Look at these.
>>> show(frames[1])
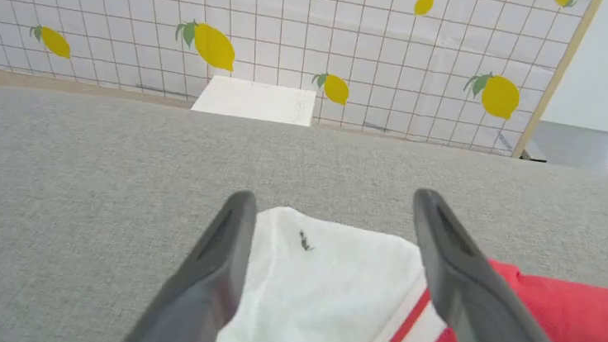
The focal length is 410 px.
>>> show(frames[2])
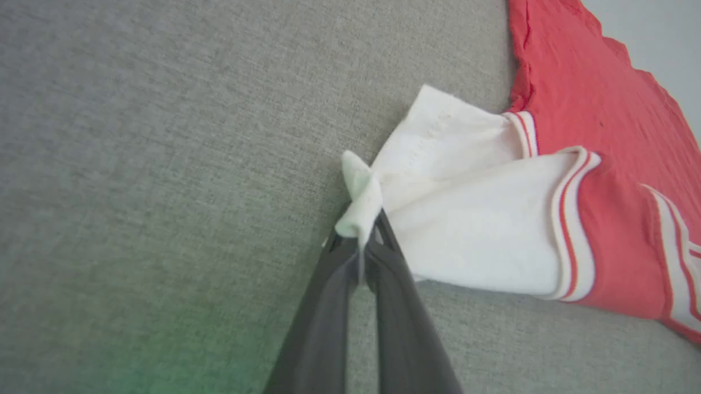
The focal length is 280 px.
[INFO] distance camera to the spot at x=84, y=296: 7.7 cm.
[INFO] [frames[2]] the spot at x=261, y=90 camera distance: 11.1 cm.
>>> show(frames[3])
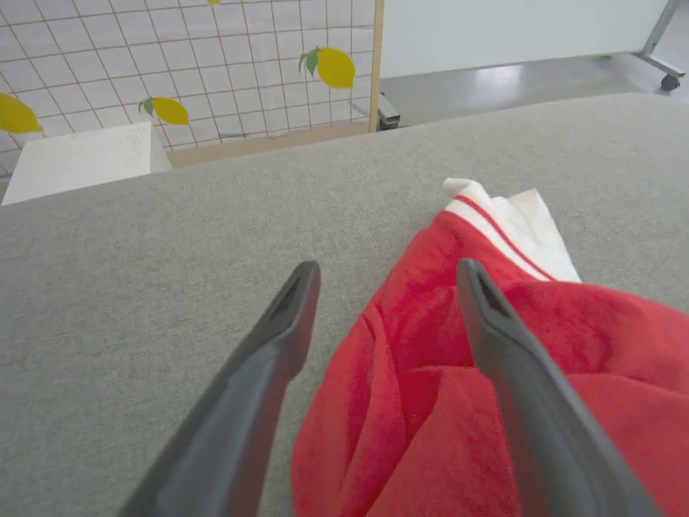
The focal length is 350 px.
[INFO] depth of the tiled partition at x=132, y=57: 61.8 cm.
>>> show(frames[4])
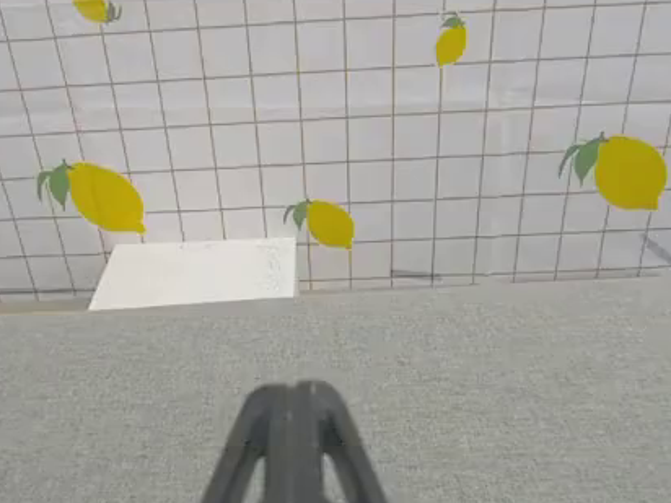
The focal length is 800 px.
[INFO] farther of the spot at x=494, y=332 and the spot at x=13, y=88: The spot at x=13, y=88.
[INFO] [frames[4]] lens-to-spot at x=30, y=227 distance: 95.6 cm.
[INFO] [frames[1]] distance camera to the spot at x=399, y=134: 91.1 cm.
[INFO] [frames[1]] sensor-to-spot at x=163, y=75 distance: 90.0 cm.
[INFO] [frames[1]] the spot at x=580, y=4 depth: 70.5 cm.
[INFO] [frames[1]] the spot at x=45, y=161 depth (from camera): 28.3 cm.
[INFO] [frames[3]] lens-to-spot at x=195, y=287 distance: 20.7 cm.
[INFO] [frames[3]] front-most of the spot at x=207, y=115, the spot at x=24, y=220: The spot at x=24, y=220.
